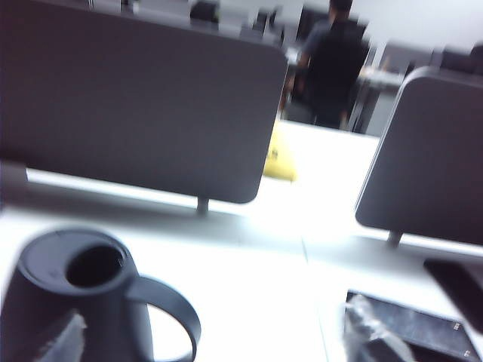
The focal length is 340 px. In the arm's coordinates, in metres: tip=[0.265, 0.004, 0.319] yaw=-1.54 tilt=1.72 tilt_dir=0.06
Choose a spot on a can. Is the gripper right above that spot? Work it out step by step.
Can: pixel (83, 294)
Going straight down, the gripper lands: below the image
Error right in the image ≈ -0.095 m
Error up in the image ≈ 0.131 m
Image right, in the arm's axes = (cos(yaw), sin(yaw)) = (cos(-1.54), sin(-1.54)) = (0.031, -1.000)
Image up, in the arm's axes = (-sin(yaw), cos(yaw)) = (1.000, 0.031)
Move = error right × image right + error up × image up = -0.095 × (0.031, -1.000) + 0.131 × (1.000, 0.031) = (0.128, 0.099) m
Target = tip + move = (0.265, 0.004) + (0.128, 0.099) = (0.393, 0.103) m
Length of the move = √(0.128² + 0.099²) = 0.162 m
Lined up (within 0.02 m)? 0.162 ≥ 0.02, so no
